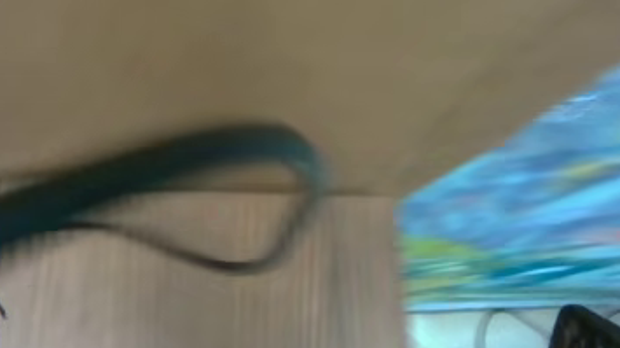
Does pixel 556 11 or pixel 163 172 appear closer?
pixel 556 11

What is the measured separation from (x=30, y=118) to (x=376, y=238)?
22.7cm

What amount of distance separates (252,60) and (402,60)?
69 mm

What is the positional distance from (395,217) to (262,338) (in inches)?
4.77

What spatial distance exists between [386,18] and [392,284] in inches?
8.11

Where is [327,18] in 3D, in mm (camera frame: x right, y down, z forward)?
(7, -62, 221)

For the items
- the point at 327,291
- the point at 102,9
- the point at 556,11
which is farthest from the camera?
the point at 327,291

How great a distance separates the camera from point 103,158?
0.326 m

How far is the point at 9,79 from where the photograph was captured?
0.243 metres

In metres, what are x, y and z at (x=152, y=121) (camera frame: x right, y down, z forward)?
(-0.083, -0.028, 0.293)

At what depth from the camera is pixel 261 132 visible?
307mm

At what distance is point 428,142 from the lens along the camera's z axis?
340 millimetres

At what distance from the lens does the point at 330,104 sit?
0.291 m

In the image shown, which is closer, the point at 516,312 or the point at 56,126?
the point at 56,126

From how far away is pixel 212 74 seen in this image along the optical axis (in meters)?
0.256

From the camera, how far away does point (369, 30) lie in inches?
9.14

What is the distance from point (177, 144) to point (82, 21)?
0.114 meters

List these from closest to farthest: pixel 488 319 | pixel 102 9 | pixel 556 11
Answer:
pixel 102 9
pixel 556 11
pixel 488 319

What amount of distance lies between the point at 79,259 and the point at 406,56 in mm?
222

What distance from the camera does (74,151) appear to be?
32.0cm

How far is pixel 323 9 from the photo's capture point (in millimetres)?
216

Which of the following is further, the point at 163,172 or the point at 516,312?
the point at 516,312

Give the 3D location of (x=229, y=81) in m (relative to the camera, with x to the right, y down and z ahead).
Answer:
(-0.038, -0.044, 0.263)
